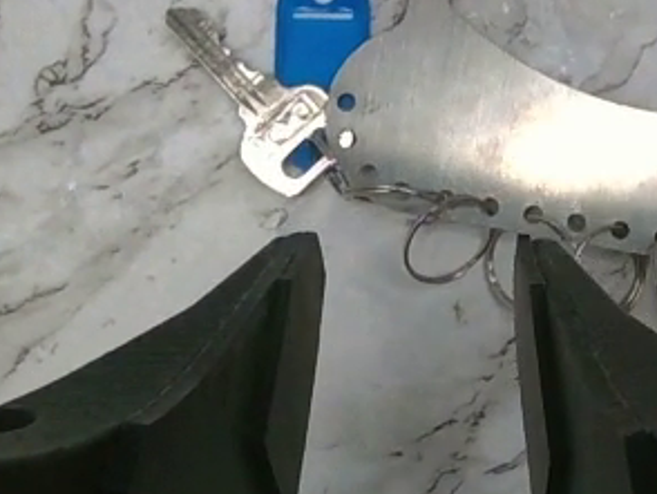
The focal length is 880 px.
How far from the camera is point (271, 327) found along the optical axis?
4.32 inches

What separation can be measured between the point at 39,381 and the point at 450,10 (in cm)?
12.9

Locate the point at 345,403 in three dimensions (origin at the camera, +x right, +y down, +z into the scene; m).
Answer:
(0.004, 0.036, 0.210)

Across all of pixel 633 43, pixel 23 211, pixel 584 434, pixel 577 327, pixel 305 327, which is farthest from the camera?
pixel 23 211

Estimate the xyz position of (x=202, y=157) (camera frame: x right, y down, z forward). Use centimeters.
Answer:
(-2.9, -2.1, 21.1)

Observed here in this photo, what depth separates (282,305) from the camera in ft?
0.376

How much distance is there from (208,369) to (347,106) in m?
0.124

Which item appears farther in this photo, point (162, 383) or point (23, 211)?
point (23, 211)

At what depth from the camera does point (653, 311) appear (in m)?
0.199

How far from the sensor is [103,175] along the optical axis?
215 mm

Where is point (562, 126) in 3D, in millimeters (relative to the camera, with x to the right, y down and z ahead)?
(54, -28, 198)

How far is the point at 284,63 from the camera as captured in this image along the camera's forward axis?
0.678 ft

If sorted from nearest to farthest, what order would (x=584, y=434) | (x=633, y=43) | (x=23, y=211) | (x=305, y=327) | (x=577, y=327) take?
(x=584, y=434), (x=577, y=327), (x=305, y=327), (x=633, y=43), (x=23, y=211)

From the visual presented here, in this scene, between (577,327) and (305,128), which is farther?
(305,128)

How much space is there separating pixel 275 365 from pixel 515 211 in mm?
107

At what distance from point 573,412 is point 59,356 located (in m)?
0.161

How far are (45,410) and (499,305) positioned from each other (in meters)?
0.138

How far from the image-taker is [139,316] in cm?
21.5

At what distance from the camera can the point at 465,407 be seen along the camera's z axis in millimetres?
206

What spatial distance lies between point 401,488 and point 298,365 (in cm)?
9.4

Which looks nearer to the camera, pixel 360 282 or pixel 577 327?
pixel 577 327

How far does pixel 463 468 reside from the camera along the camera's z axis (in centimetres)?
20.7

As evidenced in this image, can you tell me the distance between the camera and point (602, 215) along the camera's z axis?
0.198 metres
